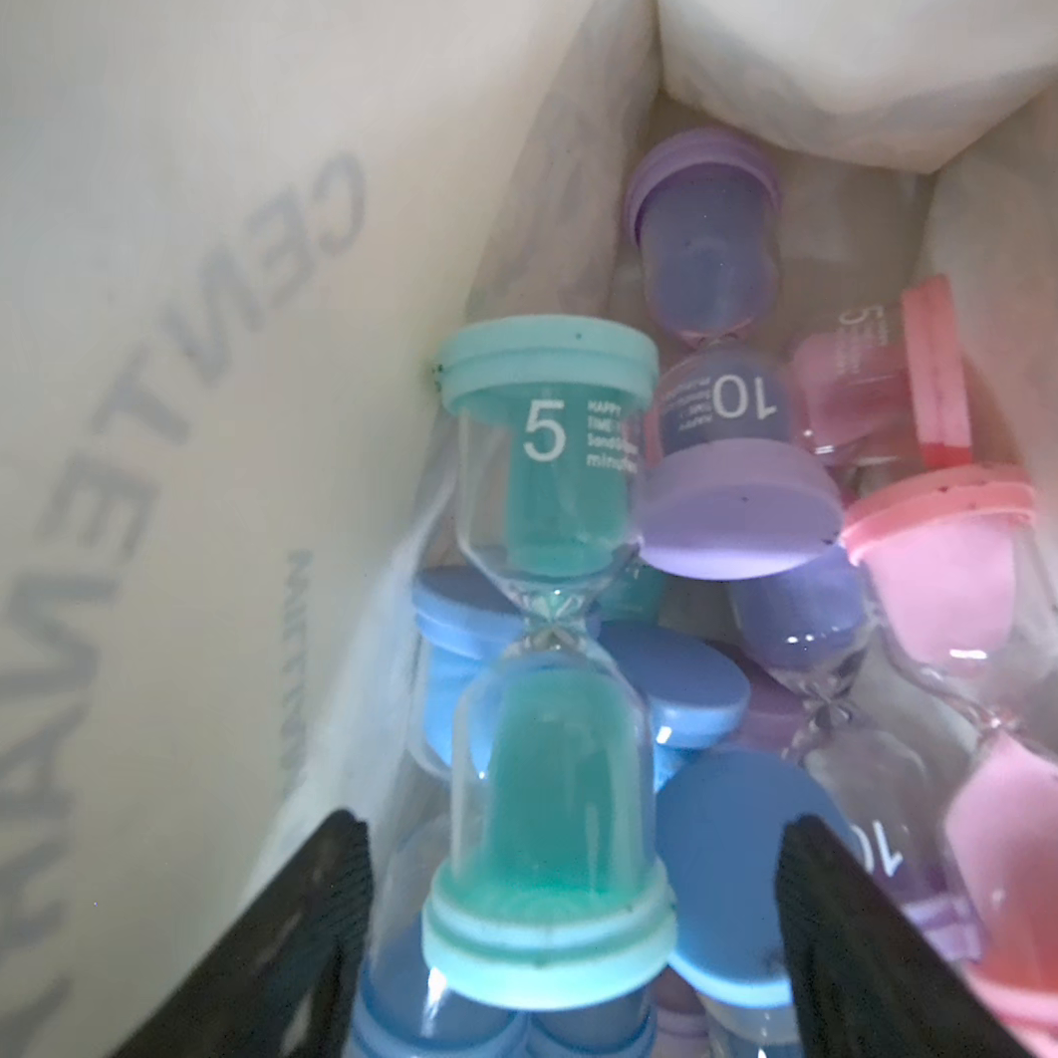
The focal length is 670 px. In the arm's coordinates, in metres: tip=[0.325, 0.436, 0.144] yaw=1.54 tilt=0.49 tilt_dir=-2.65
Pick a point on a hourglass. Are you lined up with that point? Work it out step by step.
Hourglass: at (548, 906)
Where the gripper would land: (614, 789)
Offset right in the image: about -0.009 m
Offset up in the image: about -0.014 m
Image right, in the arm's axes = (cos(yaw), sin(yaw)) = (cos(1.54), sin(1.54)) = (0.031, 1.000)
Image up, in the arm's axes = (-sin(yaw), cos(yaw)) = (-1.000, 0.031)
Move = offset right * image right + offset up * image up = -0.009 * (0.031, 1.000) + (-0.014) * (-1.000, 0.031) = (0.014, -0.009) m
Target = tip + move = (0.325, 0.436) + (0.014, -0.009) = (0.339, 0.427) m
Distance to move = sqrt(0.014^2 + (-0.009)^2) = 0.017 m
Lined up (within 0.02 m)? 0.017 < 0.02, so yes
